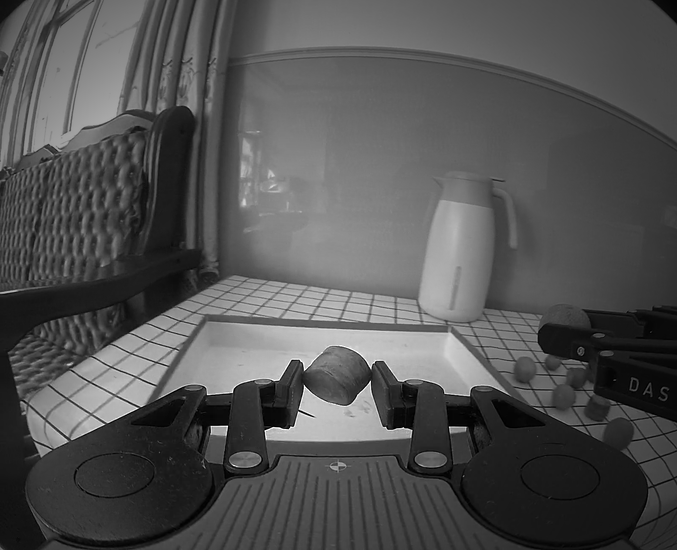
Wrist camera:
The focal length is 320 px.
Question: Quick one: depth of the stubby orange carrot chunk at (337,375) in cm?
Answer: 13.3

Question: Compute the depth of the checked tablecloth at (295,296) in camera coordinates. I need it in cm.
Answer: 63.0

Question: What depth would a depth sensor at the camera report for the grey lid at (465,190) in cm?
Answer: 50.9

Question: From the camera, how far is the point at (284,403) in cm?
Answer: 9.8

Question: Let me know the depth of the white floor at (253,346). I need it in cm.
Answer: 40.1

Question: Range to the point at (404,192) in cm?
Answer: 65.6

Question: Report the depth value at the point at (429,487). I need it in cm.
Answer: 5.1

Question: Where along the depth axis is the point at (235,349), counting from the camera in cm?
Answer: 39.6

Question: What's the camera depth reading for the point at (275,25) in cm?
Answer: 59.8

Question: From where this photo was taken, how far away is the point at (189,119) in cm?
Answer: 60.5

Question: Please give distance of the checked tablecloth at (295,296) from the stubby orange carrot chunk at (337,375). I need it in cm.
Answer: 50.5

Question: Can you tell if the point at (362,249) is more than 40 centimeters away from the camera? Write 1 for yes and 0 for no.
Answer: 1

